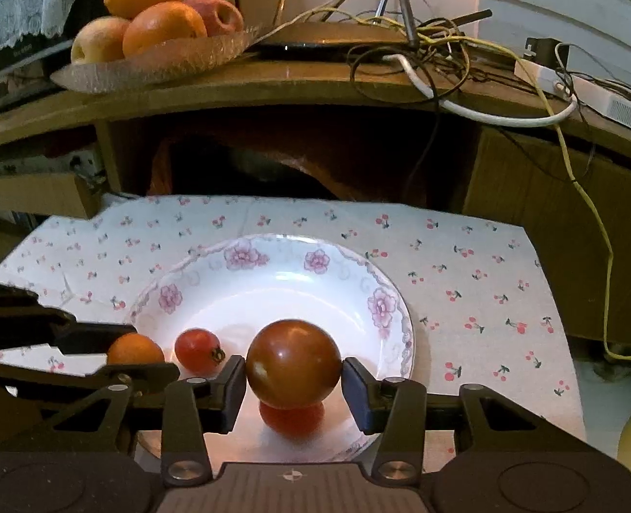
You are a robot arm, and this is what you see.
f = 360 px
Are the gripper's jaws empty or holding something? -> The jaws are holding something between their tips.
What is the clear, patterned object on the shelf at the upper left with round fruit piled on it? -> It is a glass-like fruit dish.
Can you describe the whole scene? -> A black gripper holds a dark reddish-brown tomato over a white plate with pink flowers, where smaller red and orange items also sit. The plate is on a pale cloth printed with small red motifs. Behind it is a wooden shelf with a dish of fruit and a tangle of cables.
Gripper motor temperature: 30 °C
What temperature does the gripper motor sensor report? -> 30 °C
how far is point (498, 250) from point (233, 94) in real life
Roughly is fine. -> about 28 cm
